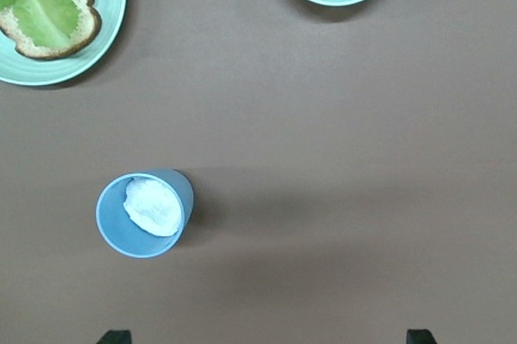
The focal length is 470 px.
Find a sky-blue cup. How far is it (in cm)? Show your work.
Pixel: (126, 237)
Edges: (96, 212), (190, 212)
Size in the image = 190 − 96 = 94 px
True size ≈ 8.7 cm
Depth = focal length × true size / size in the image = 470 × 8.7 / 94 = 43.5 cm
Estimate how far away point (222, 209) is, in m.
0.53
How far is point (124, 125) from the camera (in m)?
0.51
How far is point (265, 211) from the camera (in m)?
0.53
